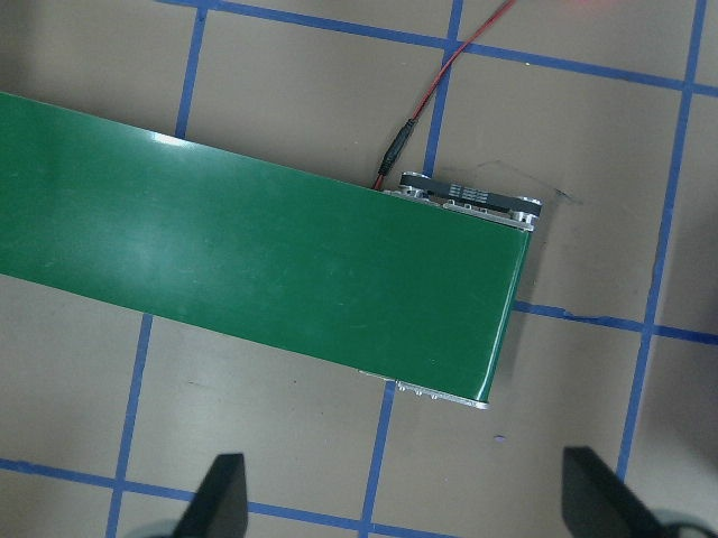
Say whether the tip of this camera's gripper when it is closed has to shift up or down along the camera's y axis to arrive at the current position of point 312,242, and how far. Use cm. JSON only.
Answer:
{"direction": "up", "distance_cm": 8.0}

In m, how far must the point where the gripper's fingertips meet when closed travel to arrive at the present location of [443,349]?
0.29

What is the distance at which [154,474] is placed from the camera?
0.51 m

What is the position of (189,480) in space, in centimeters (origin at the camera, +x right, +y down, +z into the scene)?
(-17.5, 21.3, 51.2)

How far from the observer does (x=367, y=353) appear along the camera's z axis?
1.450 feet

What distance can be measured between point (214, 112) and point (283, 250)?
0.557 feet

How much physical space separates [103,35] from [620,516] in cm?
57.5

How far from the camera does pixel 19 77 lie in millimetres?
505

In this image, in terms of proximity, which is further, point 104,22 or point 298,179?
point 104,22

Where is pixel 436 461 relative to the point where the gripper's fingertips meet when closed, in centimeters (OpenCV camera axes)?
(5.9, 13.3, 35.2)

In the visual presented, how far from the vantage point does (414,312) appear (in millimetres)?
442

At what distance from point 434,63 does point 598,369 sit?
1.119 feet

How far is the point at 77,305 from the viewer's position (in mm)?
509

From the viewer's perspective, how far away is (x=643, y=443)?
511 mm

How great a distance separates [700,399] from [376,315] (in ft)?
1.12

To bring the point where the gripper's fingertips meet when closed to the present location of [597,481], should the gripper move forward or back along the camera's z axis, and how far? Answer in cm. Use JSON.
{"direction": "back", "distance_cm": 3.6}

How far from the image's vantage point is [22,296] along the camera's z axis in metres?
0.51

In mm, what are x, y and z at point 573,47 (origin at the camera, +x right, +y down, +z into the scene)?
(203, -214, 506)

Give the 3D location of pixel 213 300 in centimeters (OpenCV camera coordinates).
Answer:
(-13.0, 3.0, 44.3)

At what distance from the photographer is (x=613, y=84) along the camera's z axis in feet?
1.66

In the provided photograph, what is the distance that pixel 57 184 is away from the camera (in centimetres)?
44.3

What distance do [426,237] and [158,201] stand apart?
0.23 meters

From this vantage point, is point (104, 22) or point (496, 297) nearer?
point (496, 297)

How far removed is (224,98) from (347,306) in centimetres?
24.2

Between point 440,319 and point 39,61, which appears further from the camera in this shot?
point 39,61
